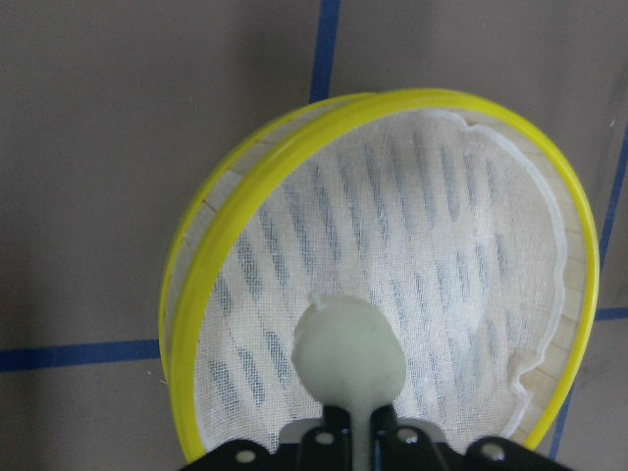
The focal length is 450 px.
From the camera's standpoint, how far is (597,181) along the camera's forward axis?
1.038 ft

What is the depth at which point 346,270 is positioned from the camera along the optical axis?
0.215m

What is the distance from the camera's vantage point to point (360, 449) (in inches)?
5.02

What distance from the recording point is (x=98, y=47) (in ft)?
0.590

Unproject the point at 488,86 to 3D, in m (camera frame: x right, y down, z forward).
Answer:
(0.098, -0.085, 0.261)

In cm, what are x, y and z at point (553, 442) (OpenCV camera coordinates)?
(19.0, 16.8, 36.5)

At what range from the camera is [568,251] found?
24.4 centimetres

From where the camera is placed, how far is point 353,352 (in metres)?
0.137

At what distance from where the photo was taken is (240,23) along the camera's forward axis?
19.9 cm

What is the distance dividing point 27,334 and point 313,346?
0.434 ft

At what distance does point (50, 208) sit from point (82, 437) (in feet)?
0.356

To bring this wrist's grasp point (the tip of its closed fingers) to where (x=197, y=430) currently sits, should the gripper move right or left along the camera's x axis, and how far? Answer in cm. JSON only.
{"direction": "left", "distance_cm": 5.7}

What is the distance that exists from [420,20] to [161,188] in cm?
15.6

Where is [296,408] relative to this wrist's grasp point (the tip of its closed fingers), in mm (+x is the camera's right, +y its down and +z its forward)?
(-22, 24, 53)

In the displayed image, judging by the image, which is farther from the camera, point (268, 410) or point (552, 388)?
point (552, 388)

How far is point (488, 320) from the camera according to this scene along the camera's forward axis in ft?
0.851

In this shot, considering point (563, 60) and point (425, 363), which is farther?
point (563, 60)

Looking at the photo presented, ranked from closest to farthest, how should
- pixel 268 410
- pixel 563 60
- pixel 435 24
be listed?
pixel 268 410 < pixel 435 24 < pixel 563 60

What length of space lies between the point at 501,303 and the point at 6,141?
0.824 ft

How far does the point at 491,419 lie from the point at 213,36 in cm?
24.8

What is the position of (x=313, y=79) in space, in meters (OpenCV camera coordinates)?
(-0.002, -0.074, 0.218)

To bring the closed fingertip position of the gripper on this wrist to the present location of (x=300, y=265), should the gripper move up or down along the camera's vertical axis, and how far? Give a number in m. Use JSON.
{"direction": "up", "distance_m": 0.045}

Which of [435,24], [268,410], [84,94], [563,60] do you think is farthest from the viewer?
[563,60]

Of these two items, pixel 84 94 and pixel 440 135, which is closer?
pixel 84 94

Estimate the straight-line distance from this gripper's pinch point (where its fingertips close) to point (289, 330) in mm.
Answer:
54

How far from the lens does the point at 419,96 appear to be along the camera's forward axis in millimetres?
180

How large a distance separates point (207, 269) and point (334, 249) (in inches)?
2.77
